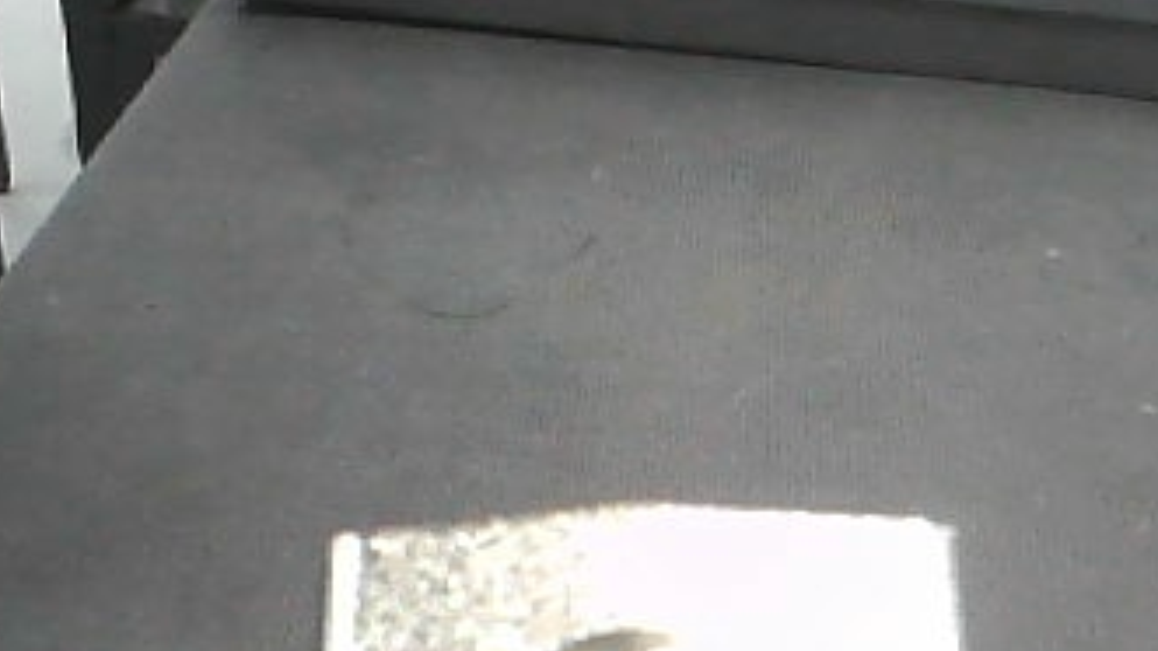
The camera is 333 mm above the table.
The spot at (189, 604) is 0 mm above the table.
